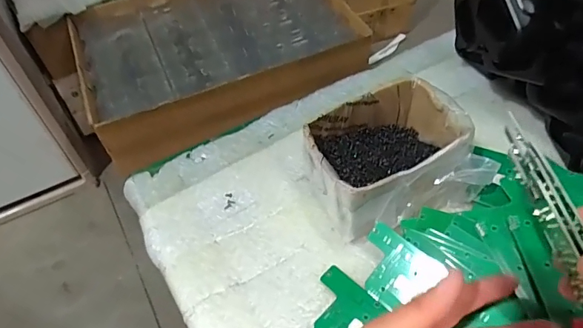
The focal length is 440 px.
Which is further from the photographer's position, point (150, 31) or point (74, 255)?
point (74, 255)

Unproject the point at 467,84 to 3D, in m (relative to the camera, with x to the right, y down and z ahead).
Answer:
(0.197, -0.088, 0.505)

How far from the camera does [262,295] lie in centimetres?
36.2

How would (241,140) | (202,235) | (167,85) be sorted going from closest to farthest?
(202,235), (241,140), (167,85)

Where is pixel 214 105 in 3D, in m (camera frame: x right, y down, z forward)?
(-0.181, -0.136, 1.037)

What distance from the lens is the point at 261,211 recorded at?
0.41 m

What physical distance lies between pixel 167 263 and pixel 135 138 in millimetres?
689

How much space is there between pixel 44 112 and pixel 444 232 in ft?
3.99

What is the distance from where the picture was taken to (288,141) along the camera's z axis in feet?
1.54

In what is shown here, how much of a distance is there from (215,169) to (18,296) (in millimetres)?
1161

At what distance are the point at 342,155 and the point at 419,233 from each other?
91 mm

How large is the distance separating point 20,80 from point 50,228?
0.49m

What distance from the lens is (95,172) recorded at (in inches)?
57.25

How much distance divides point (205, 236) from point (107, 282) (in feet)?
3.30

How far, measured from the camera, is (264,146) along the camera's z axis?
0.47 meters

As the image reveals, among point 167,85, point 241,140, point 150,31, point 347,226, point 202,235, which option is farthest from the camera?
point 150,31

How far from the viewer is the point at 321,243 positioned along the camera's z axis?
388 millimetres

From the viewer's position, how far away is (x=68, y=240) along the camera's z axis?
1.37 metres

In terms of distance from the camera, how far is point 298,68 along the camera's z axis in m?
1.07

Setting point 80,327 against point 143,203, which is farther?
point 80,327

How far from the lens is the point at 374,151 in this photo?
39.3 centimetres

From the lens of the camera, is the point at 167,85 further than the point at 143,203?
Yes

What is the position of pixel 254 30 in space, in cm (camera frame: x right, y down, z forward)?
(-10.7, -38.1, 128.2)
